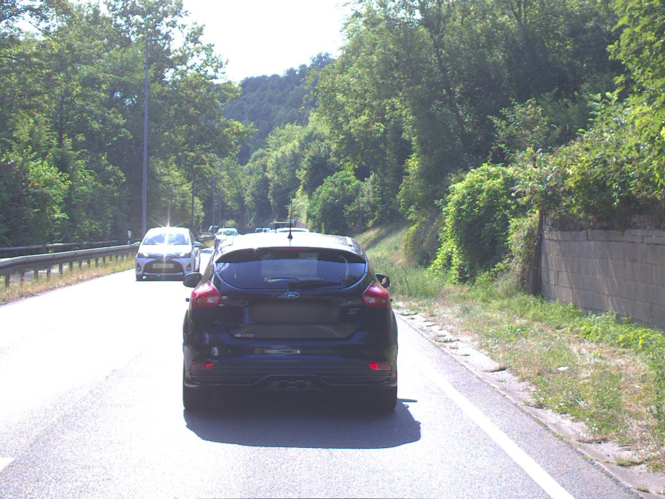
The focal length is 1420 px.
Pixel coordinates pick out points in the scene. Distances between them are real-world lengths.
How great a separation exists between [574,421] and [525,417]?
0.39 m

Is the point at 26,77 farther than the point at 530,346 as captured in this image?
Yes

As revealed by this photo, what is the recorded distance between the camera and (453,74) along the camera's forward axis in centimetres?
5050

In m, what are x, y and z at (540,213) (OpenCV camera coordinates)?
(3.75, -0.65, 25.74)

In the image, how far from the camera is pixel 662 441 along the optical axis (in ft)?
32.4

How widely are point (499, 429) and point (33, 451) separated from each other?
3.52m

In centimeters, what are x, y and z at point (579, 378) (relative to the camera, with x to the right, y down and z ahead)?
(224, 116, 1298)

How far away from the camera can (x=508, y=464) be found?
923 cm

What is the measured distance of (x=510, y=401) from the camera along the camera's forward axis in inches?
495

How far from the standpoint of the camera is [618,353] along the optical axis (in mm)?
17272

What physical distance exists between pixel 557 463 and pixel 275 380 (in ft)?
8.44

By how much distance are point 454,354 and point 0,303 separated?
12183 mm

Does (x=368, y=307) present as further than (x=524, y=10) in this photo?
No

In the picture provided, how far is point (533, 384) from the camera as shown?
14.2 meters

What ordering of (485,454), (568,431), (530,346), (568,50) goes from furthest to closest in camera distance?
(568,50), (530,346), (568,431), (485,454)

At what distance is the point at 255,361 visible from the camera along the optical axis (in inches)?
431

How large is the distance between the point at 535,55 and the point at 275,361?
39.7m

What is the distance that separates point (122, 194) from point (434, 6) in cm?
3222

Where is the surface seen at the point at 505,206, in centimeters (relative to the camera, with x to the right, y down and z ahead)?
(382, -94, 3158)

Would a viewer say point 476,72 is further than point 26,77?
No

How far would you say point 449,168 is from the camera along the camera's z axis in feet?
159

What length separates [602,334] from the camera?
19.5m

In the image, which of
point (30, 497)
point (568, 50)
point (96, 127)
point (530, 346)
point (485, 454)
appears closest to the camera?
point (30, 497)
